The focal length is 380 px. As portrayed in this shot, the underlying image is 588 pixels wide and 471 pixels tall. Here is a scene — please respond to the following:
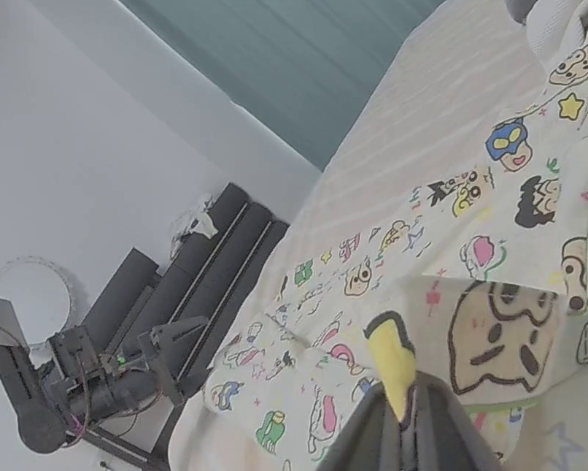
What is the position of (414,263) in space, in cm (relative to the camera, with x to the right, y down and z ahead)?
(9.8, 2.5, 30.2)

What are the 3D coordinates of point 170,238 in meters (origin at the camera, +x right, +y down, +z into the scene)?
(-0.729, 0.026, 2.267)

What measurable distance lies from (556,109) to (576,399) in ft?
0.739

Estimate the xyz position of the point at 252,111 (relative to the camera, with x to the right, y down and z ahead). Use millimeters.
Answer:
(-297, -803, 2457)

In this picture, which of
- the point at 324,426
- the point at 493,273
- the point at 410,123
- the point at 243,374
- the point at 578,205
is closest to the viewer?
the point at 578,205

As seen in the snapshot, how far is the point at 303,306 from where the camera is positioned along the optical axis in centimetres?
48.4

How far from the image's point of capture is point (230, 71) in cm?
224.0

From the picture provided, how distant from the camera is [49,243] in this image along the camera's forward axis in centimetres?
206.4

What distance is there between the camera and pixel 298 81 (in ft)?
6.840

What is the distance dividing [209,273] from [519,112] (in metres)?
1.947

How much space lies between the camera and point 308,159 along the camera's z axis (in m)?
2.627

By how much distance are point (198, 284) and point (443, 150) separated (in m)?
1.838

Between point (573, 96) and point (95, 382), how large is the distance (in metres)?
0.611

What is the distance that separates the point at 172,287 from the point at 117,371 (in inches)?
62.72

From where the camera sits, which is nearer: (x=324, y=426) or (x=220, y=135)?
(x=324, y=426)

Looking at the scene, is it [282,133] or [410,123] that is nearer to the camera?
[410,123]

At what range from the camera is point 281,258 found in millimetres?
745

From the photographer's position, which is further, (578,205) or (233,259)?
(233,259)

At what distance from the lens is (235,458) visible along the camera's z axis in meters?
0.392

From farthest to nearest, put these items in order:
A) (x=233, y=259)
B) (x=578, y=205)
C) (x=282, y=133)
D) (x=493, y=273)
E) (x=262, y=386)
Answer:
(x=282, y=133) > (x=233, y=259) > (x=262, y=386) > (x=493, y=273) > (x=578, y=205)

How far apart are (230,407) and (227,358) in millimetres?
90

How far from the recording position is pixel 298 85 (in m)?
2.116

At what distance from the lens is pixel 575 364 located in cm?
14.1
